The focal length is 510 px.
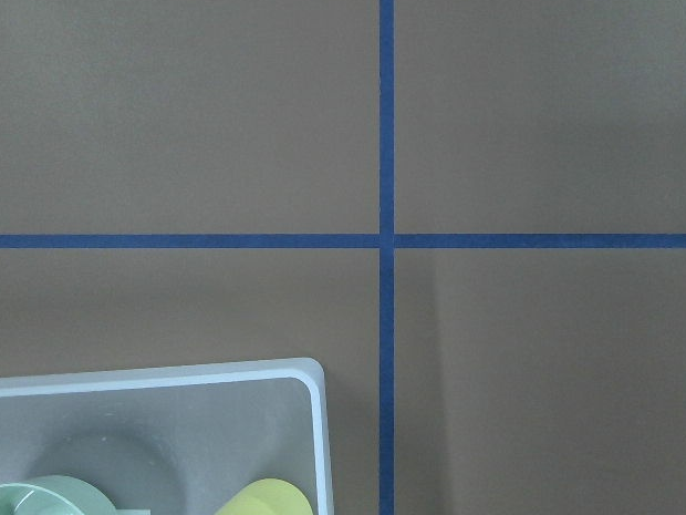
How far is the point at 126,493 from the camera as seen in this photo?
35.5cm

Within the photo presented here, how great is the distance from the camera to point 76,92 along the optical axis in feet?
1.222

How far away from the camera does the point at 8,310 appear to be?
0.368 metres

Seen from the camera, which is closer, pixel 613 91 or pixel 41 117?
pixel 613 91

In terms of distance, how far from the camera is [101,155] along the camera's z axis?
369 mm

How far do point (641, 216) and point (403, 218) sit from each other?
158 millimetres

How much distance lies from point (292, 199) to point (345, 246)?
0.162ft

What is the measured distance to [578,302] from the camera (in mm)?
342

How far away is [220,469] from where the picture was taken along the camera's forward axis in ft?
1.153

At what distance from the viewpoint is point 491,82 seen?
35.3 centimetres

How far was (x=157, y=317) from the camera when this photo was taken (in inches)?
14.20

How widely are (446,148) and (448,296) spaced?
0.101 metres

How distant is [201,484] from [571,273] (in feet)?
0.947

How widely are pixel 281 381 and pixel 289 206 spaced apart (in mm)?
120

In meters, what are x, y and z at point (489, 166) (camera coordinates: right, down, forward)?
(0.100, -0.062, 0.351)

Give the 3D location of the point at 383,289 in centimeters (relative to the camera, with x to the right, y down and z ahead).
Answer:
(2.8, 2.2, 35.1)

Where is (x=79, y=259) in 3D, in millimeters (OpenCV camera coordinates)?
(-187, 2, 366)

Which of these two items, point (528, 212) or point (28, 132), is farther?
point (28, 132)

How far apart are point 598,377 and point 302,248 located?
0.707ft

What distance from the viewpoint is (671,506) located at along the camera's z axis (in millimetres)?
332
